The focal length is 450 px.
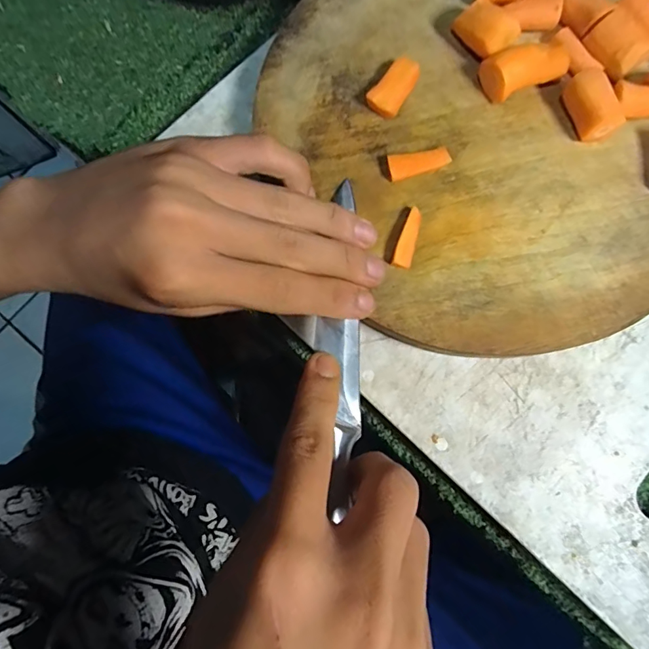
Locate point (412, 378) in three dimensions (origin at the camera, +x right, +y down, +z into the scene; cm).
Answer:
(4.3, 2.7, 21.9)

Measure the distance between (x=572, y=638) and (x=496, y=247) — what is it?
1.578 ft

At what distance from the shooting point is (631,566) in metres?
0.201

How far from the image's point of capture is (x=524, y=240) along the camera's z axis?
21.3 centimetres

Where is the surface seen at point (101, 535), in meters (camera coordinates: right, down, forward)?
(-0.133, 0.126, 0.266)

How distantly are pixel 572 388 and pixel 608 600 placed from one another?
0.306 feet

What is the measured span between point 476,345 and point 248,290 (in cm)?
10.7

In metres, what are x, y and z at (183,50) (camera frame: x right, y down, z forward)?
(-0.087, -0.170, 0.277)

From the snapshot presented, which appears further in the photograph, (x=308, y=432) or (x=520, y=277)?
(x=520, y=277)

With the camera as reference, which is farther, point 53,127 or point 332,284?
point 53,127

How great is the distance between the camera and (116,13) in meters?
0.279

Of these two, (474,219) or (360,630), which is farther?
(474,219)

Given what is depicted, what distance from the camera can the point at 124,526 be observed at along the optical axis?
275 mm

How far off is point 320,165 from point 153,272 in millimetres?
107

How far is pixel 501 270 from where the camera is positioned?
8.28 inches

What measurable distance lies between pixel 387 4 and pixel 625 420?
24.6 centimetres

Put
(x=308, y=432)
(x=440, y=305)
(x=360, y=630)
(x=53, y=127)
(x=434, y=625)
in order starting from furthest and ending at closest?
(x=434, y=625)
(x=53, y=127)
(x=440, y=305)
(x=308, y=432)
(x=360, y=630)

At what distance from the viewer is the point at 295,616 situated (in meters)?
0.113

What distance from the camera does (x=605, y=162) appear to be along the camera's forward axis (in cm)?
22.2

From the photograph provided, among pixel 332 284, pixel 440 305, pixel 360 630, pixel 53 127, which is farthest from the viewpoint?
pixel 53 127

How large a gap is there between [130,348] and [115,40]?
295 millimetres

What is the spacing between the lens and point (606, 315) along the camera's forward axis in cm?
20.6

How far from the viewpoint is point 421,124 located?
22.6cm
